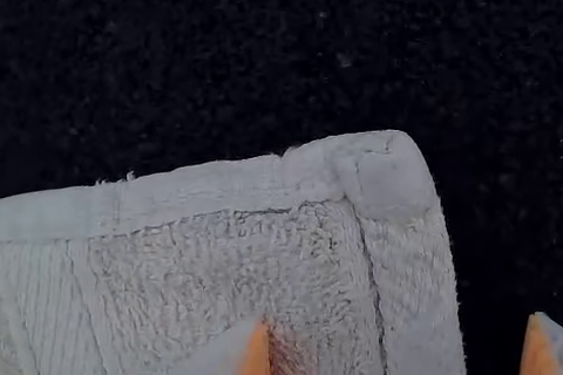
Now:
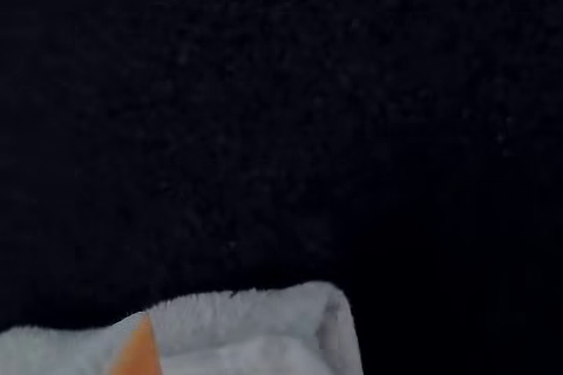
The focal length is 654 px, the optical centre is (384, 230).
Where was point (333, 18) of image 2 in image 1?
out of view
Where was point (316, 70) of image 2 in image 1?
out of view
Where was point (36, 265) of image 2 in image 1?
out of view
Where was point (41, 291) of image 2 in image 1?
out of view
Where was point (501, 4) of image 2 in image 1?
out of view
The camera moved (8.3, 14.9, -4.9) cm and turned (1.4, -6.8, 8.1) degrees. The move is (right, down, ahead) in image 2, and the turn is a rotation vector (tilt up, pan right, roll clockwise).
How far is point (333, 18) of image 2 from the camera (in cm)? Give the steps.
Match in image 1: out of view, so can't triangulate
Estimated depth ≈ 16.1 cm
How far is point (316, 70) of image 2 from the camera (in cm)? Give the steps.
Match in image 1: out of view, so can't triangulate
Estimated depth ≈ 16.4 cm
